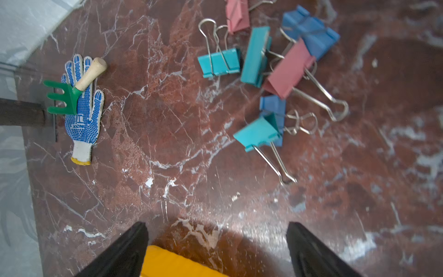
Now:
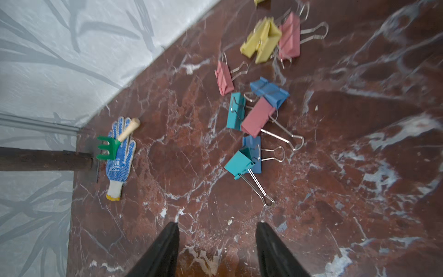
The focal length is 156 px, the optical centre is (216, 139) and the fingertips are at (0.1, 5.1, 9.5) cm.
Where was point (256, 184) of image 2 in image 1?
[276, 159]
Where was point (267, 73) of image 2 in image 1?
[307, 0]
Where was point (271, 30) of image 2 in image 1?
out of view
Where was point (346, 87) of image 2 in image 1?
[430, 34]
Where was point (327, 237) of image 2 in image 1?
[352, 221]
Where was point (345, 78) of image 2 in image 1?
[431, 20]
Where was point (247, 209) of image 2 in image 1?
[257, 185]
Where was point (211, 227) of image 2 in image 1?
[210, 201]
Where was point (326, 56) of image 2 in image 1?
out of view
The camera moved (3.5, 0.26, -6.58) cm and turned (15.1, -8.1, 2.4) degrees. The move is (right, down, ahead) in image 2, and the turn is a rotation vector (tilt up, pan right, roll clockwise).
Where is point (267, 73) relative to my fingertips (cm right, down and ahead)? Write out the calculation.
Same point in image 1: (307, 0)
Lens distortion: small
With the camera's turn undone = (307, 0) rotated by (-15.1, 8.1, -2.4) degrees = (314, 49)
Disparity in x = 314 - 267 = 47 px
Pixels from centre = 314 - 216 = 98 px
Depth = (focal length × move right - pixels from centre × move ahead) / disparity = (156 × 3.5 - 98 × (-6.58)) / 47 = (546 - (-644.84)) / 47 = 1190.84 / 47 = 25.3 cm
Right of the camera ≈ 8.3 cm
Down from the camera ≈ -10.0 cm
Offset = (right, down, depth) - fingertips = (8.3, -10.0, 25.3) - (0.1, 5.1, 9.5) = (8.2, -15.1, 15.8) cm
If I closed now, would that point be between the fingertips? no
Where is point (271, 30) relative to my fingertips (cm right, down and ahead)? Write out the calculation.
Same point in image 1: out of view, so can't triangulate
Depth ≈ 20.1 cm
Right of the camera ≈ 7.1 cm
Down from the camera ≈ -13.2 cm
Offset = (right, down, depth) - fingertips = (7.1, -13.2, 20.1) - (0.1, 5.1, 9.5) = (7.0, -18.3, 10.6) cm
If I closed now, would that point be between the fingertips? no
